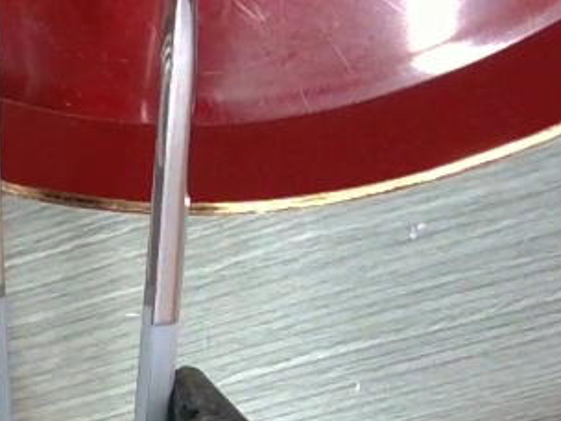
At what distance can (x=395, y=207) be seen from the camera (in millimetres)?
203

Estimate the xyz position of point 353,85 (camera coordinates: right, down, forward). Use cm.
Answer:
(1.4, -2.6, 18.2)

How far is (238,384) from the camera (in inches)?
8.60

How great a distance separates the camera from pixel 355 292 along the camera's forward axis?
0.212 meters

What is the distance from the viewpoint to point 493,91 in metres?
0.178

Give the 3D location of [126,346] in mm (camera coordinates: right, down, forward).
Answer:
(-40, 36, 206)

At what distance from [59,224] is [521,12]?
0.108 metres

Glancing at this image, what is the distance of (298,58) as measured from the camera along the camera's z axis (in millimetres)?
178

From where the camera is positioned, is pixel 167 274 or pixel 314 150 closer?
pixel 167 274

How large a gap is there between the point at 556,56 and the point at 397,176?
0.040 m

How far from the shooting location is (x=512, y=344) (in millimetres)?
227

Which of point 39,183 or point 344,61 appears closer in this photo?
point 39,183

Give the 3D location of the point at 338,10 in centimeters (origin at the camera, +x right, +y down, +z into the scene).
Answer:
(1.1, -4.1, 17.5)

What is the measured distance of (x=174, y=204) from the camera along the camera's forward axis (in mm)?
130

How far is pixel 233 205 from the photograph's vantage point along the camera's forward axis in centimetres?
16.3

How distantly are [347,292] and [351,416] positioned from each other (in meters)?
0.041

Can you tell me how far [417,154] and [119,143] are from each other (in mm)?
60

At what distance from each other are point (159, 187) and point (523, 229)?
4.39 inches

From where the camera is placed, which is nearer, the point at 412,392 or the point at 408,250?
the point at 408,250

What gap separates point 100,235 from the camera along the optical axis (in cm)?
19.1

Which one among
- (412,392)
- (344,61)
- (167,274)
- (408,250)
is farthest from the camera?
(412,392)

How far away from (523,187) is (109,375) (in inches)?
4.38

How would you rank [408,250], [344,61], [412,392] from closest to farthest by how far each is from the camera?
[344,61], [408,250], [412,392]
